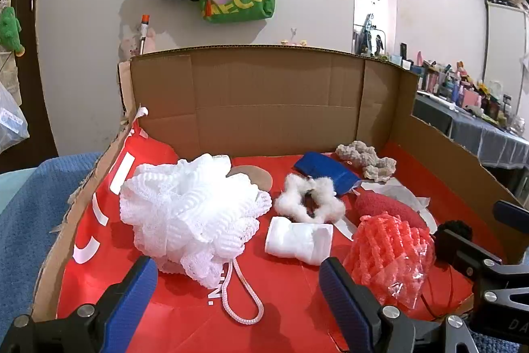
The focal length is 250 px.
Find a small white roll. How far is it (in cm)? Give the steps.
Pixel: (297, 239)
Edge pixels: (266, 236), (331, 246)
Size in the image = sqrt((331 - 266)**2 + (246 - 236)**2) = 66 px
Real size ~ 4.6 cm
Depth = focal length * real size / size in the image = 250 * 4.6 / 66 = 17.4 cm
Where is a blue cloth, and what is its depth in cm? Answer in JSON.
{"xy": [324, 170], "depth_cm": 26.1}
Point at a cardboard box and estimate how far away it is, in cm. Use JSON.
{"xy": [271, 98], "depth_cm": 27.0}
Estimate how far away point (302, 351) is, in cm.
11.6
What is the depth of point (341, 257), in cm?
17.4
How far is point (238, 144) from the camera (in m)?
0.298
